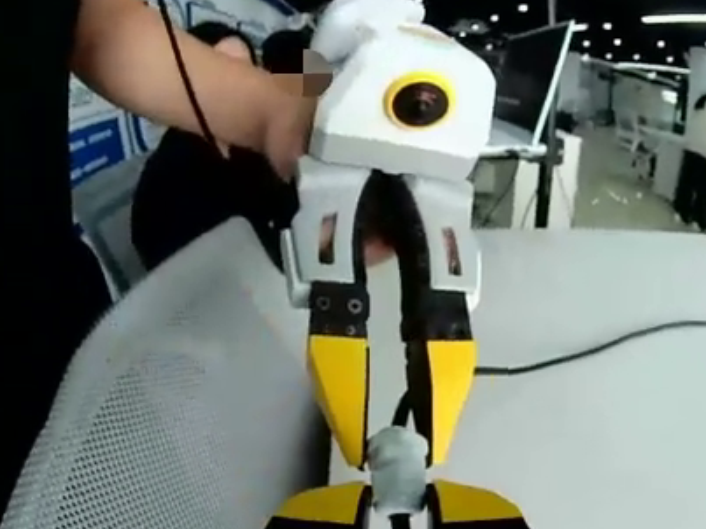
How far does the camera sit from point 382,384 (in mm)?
331

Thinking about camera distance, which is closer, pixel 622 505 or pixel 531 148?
pixel 622 505

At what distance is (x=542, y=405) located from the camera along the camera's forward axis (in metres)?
0.279

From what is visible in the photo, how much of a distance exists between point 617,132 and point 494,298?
4.908m

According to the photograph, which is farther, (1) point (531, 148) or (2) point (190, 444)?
(1) point (531, 148)

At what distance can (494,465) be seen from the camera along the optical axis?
0.775 feet

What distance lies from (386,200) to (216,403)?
0.627ft

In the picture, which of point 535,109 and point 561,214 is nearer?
point 535,109

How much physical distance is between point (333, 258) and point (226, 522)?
19.1 cm

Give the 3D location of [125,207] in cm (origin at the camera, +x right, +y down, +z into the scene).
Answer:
(-49.8, -13.6, 69.6)

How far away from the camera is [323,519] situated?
7.4 cm

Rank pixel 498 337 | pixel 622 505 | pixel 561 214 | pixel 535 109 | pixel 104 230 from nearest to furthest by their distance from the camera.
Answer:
pixel 622 505, pixel 498 337, pixel 535 109, pixel 104 230, pixel 561 214

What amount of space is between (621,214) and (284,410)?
130.75 inches

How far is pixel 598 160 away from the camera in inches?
159.71

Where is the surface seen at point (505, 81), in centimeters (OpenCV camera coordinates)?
(32.2, -41.3, 69.7)

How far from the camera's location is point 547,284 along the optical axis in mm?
451

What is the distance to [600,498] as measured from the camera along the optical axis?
0.186m

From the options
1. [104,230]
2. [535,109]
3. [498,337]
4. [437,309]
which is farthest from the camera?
[104,230]

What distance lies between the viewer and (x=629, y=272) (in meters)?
0.457

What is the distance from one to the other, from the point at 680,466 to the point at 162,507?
389 millimetres

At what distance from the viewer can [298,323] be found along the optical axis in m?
0.374

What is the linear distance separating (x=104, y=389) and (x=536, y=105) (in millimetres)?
673

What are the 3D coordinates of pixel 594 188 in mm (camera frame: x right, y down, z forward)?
(2438, -852, 3165)
